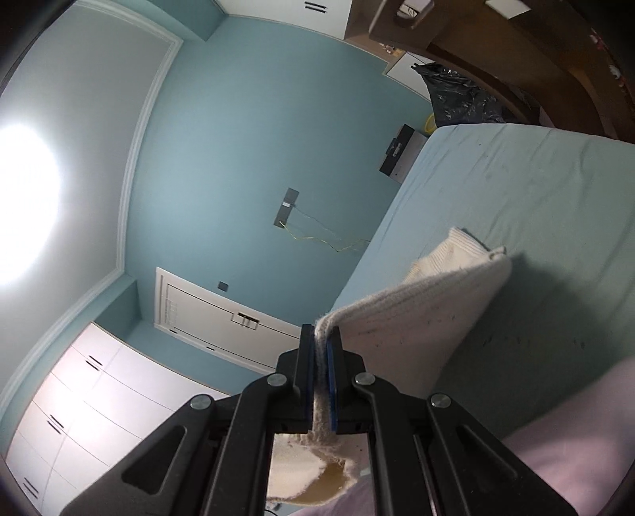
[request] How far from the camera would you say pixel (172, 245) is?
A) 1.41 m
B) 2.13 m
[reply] B)
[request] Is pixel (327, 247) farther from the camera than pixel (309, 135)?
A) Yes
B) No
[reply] A)
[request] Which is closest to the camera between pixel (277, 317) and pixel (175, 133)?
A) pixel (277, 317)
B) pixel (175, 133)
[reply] B)
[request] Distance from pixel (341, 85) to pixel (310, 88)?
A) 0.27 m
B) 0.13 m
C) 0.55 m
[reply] A)
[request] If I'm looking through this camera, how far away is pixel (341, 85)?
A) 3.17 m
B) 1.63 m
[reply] B)
